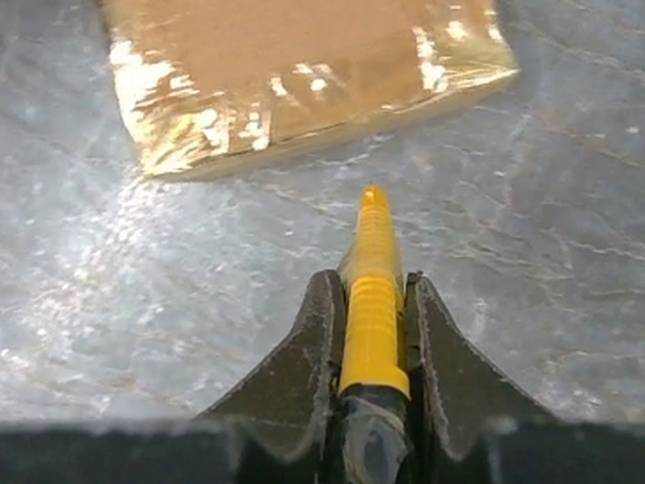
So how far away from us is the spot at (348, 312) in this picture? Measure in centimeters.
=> 12 cm from the camera.
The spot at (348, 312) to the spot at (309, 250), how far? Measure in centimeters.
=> Estimated: 14 cm.
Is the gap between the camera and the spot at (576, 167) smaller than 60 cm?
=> yes
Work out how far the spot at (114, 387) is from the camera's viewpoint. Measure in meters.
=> Its depth is about 0.27 m.
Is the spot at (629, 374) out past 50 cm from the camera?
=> no
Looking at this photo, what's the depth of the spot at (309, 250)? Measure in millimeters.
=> Somewhere near 263 mm.
